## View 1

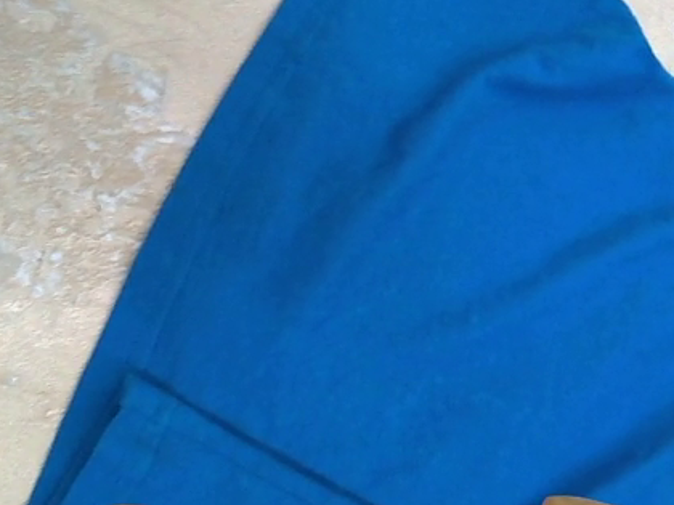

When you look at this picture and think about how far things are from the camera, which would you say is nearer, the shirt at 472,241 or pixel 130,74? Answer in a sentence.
Between the shirt at 472,241 and pixel 130,74, the lens is nearest to pixel 130,74.

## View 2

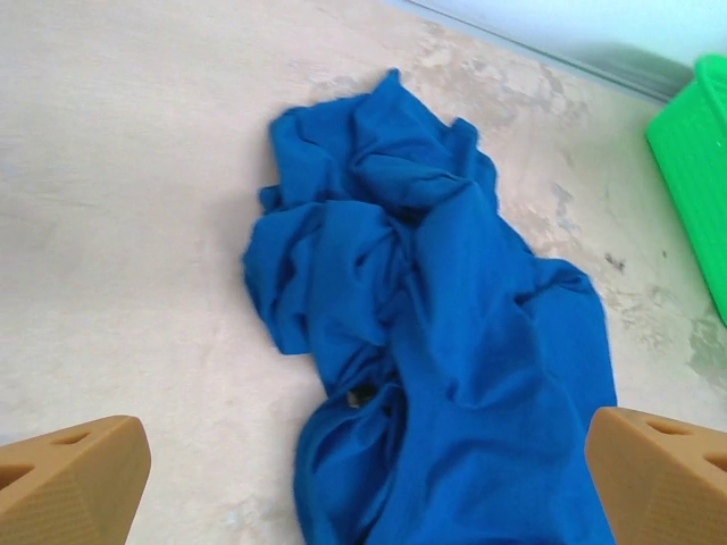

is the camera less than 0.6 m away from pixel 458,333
yes

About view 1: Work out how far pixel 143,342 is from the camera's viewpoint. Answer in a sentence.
From the look of it, pixel 143,342 is 0.210 m from the camera.

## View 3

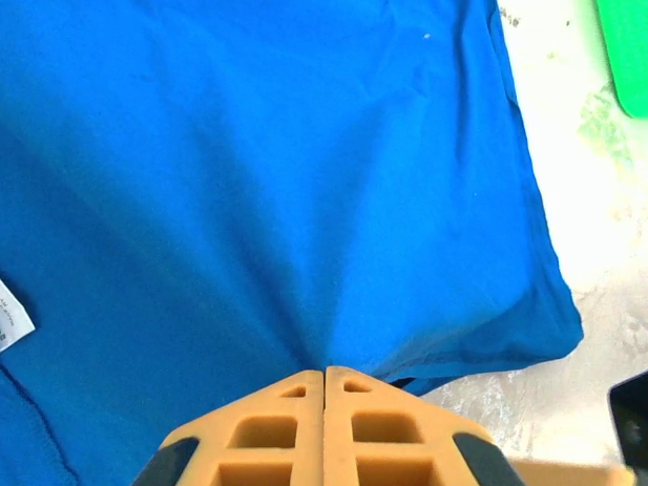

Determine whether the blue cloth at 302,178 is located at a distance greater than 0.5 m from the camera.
no

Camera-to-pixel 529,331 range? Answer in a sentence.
From where the picture was taken, pixel 529,331 is about 0.321 m away.

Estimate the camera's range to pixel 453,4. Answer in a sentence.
The distance between the lens and pixel 453,4 is 0.354 m.

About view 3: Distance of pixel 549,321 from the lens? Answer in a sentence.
Pixel 549,321 has a depth from the camera of 0.332 m.

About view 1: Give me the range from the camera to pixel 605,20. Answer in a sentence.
Pixel 605,20 sits 0.317 m from the camera.

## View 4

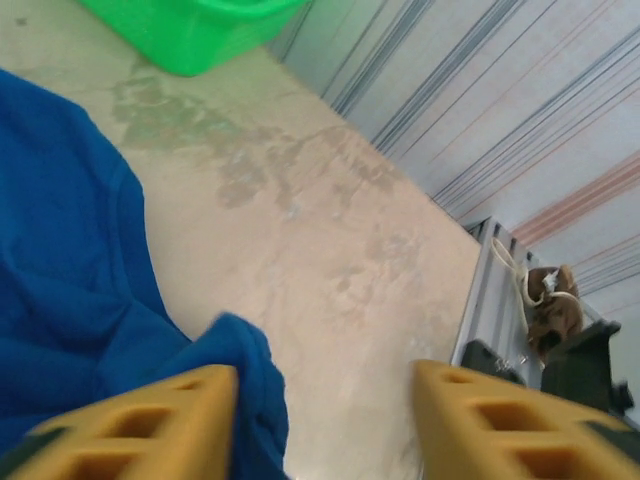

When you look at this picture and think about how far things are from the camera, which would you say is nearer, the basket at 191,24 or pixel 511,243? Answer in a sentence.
Of the basket at 191,24 and pixel 511,243, the shallower in depth is the basket at 191,24.

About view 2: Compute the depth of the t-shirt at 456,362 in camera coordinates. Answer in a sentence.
In camera coordinates, the t-shirt at 456,362 has a depth of 0.249 m.

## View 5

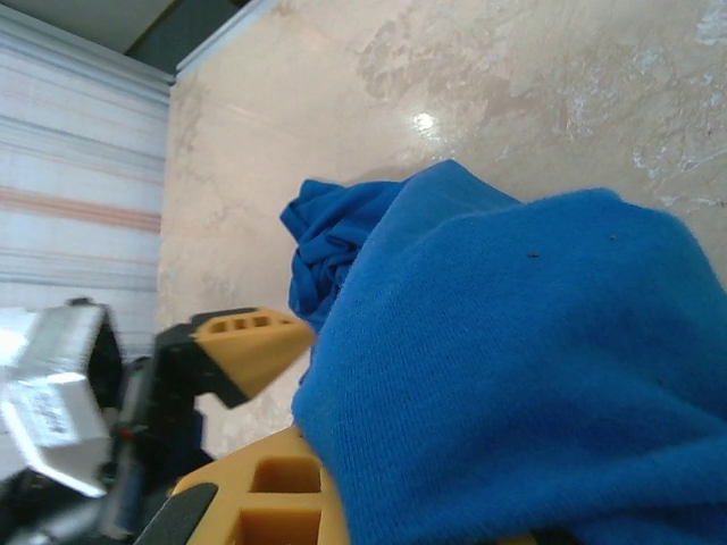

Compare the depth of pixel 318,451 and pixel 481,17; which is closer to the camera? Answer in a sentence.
Weighing pixel 318,451 against pixel 481,17 for camera distance, the nearer is pixel 318,451.

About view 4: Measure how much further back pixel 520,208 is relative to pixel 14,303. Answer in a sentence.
The difference in camera distance, pixel 520,208 minus pixel 14,303, is 0.311 m.

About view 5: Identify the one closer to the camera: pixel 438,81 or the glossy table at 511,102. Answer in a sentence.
Checking pixel 438,81 against the glossy table at 511,102, the one with less depth is the glossy table at 511,102.

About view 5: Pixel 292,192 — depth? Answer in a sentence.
The photo places pixel 292,192 at a depth of 0.492 m.

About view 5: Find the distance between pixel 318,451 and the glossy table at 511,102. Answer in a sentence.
The estimated distance from the glossy table at 511,102 to pixel 318,451 is 0.314 m.

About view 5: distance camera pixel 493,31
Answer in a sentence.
The distance between the camera and pixel 493,31 comes out to 0.337 m.

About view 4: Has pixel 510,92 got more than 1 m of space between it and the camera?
no

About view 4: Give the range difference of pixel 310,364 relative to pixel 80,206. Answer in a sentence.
Pixel 310,364 is more remote from the camera than pixel 80,206 by 0.051 m.

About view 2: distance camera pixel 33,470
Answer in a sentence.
The range from the camera to pixel 33,470 is 0.069 m.

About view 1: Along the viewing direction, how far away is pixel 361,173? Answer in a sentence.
The range from the camera to pixel 361,173 is 0.253 m.

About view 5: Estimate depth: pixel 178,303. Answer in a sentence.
The depth of pixel 178,303 is 0.662 m.

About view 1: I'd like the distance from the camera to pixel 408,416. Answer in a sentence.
Seen from the camera, pixel 408,416 lies at a depth of 0.241 m.

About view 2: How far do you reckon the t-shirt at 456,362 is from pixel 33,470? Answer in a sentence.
The straight-line distance between the t-shirt at 456,362 and pixel 33,470 is 0.210 m.

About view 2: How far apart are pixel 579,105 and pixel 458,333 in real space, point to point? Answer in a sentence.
The actual distance between pixel 579,105 and pixel 458,333 is close to 0.453 m.

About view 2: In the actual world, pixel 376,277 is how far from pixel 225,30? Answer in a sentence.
Pixel 225,30 lies at a distance from pixel 376,277 of about 0.249 m.

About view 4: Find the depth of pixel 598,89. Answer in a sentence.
Pixel 598,89 is at a depth of 0.399 m.

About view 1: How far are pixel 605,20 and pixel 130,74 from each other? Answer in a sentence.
A string stretched from pixel 605,20 to pixel 130,74 would measure 0.231 m.

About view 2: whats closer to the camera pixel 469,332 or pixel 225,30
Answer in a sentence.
Of pixel 469,332 and pixel 225,30, nearest the camera position is pixel 469,332.

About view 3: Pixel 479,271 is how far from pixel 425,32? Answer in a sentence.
As the crow flies, pixel 425,32 to pixel 479,271 is 0.201 m.

